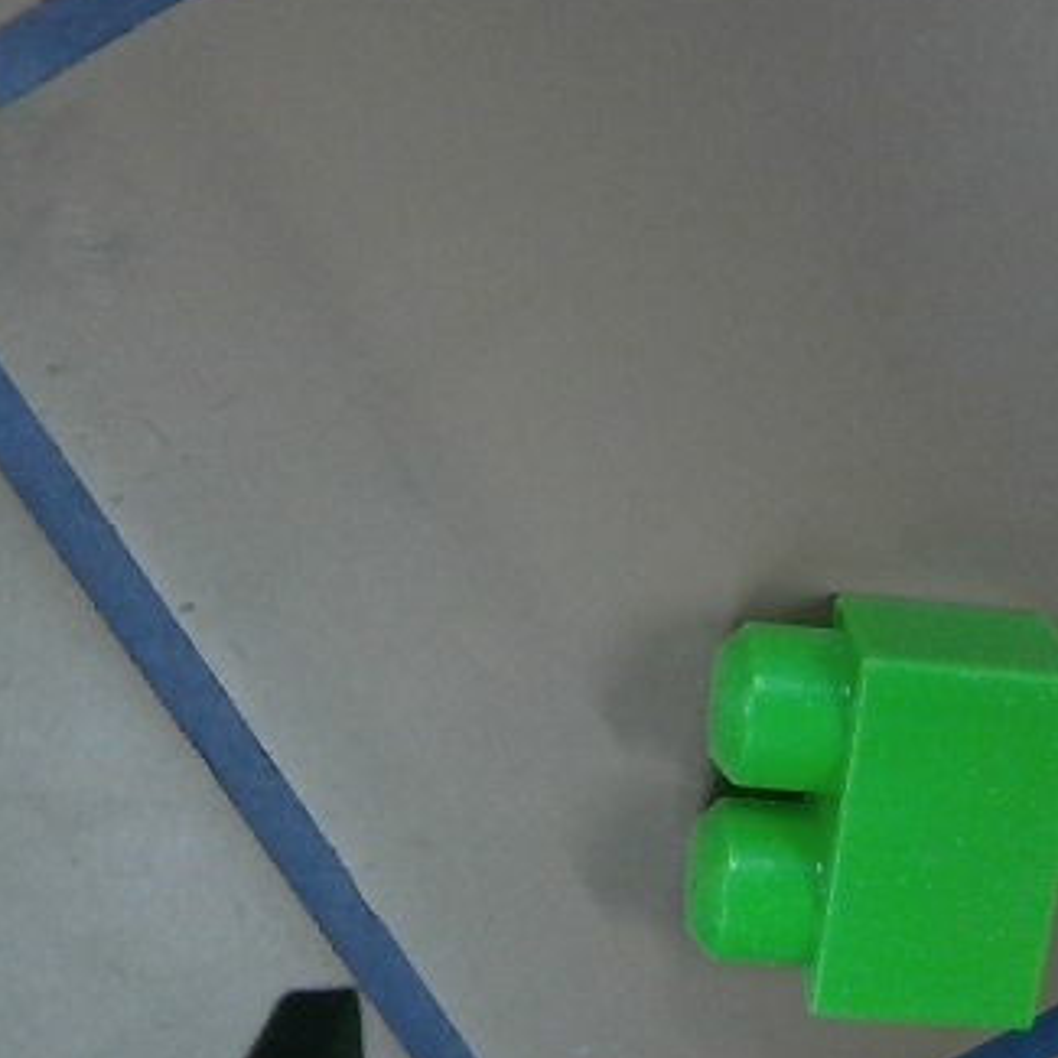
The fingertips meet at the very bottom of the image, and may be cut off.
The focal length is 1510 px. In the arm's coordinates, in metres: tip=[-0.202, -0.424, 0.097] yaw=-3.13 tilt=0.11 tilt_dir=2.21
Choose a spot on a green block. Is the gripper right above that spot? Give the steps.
Green block: pixel (903, 747)
Spot straight below the gripper: (748, 742)
Error right in the image ~ 0.023 m
Error up in the image ~ 0.001 m
Image right, in the arm's axes = (cos(yaw), sin(yaw)) = (cos(-3.13), sin(-3.13)) = (-1.000, -0.012)
Image up, in the arm's axes = (-sin(yaw), cos(yaw)) = (0.012, -1.000)
Move = error right * image right + error up * image up = 0.023 * (-1.000, -0.012) + 0.001 * (0.012, -1.000) = (-0.023, -0.001) m
New position = tip + move = (-0.202, -0.424) + (-0.023, -0.001) = (-0.225, -0.425) m
Distance to move = sqrt((-0.023)**2 + (-0.001)**2) = 0.023 m
Lined up (within 0.02 m)? 0.023 >= 0.02, so no
